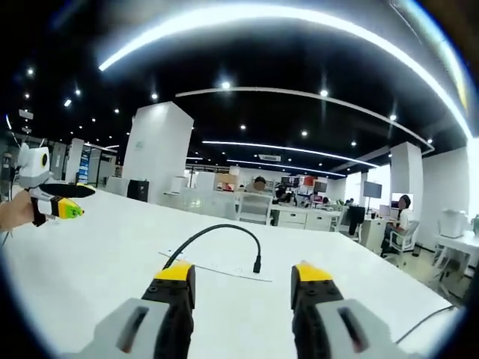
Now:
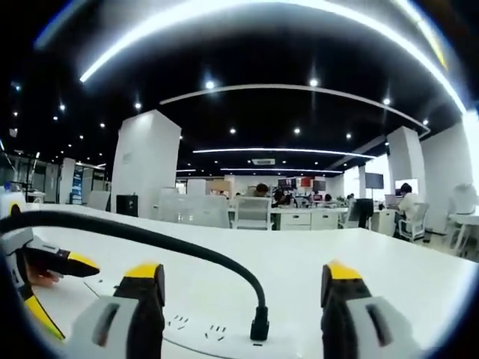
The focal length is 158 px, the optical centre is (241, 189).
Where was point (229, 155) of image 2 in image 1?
[236, 149]
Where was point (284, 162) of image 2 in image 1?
[290, 160]
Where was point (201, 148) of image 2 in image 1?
[211, 139]
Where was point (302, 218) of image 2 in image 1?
[298, 217]
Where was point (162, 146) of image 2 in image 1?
[174, 137]
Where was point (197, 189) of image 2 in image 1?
[206, 182]
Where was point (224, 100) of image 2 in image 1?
[237, 99]
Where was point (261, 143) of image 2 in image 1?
[268, 140]
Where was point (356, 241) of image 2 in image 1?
[328, 241]
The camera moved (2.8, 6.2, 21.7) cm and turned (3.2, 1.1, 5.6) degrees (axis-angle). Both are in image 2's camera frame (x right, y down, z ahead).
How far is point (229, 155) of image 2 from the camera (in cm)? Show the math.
Match in image 1: (236, 149)
Lens distortion: small
Without the rotation = (236, 149) rotated by (-3.2, -1.1, -5.6) degrees = (230, 159)
Disparity in y = 159 - 155 = 4 px, too small to triangulate
Depth ≈ 476.8 cm
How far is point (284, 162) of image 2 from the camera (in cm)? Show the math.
Match in image 1: (290, 160)
Lens distortion: small
Without the rotation = (290, 160) rotated by (-3.2, -1.1, -5.6) degrees = (284, 165)
Disparity in y = 165 - 162 = 3 px, too small to triangulate
Depth ≈ 483.7 cm
